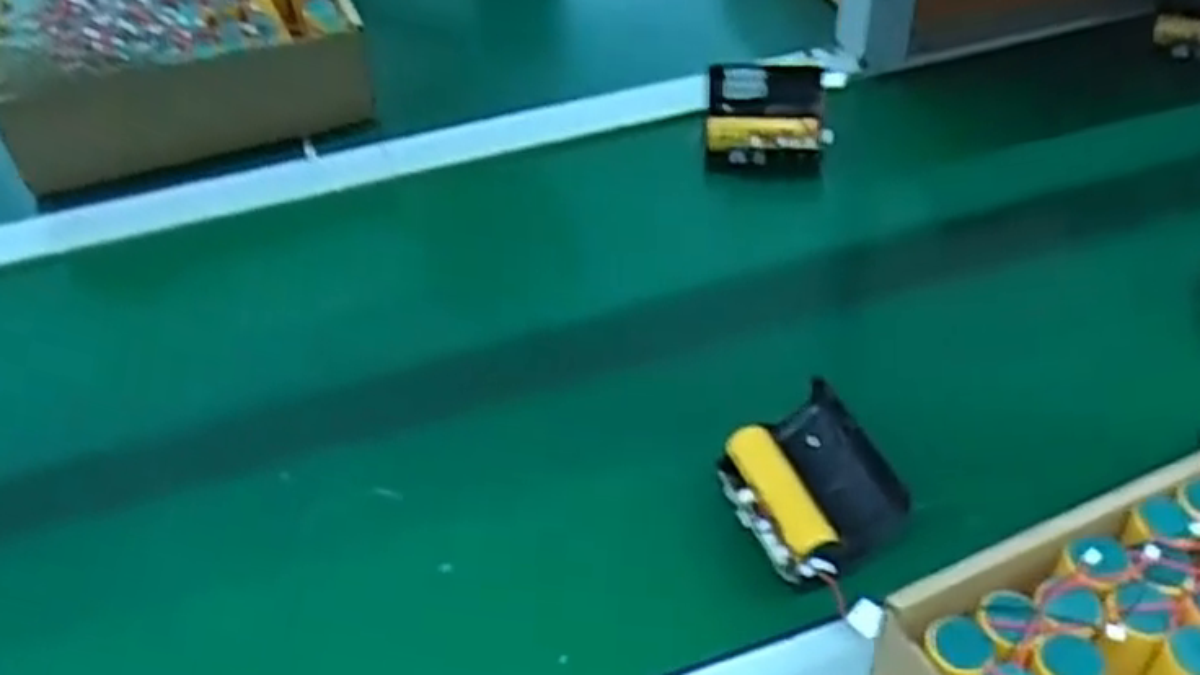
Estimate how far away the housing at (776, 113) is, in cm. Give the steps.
Edges: (703, 133), (833, 133)
Real size ≈ 8.7 cm
Size in pixels = 833 - 703 = 130 px
Focal length ≈ 1060 px
Distance from the camera = focal length × real size / size in pixels = 1060 × 8.7 / 130 = 70.9 cm
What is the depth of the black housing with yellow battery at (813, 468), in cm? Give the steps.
Edges: (747, 424), (851, 569)
Real size ≈ 8.0 cm
Size in pixels = √((851 - 747)² + (569 - 424)²) = 178 px
Distance from the camera = focal length × real size / size in pixels = 1060 × 8.0 / 178 = 47.6 cm
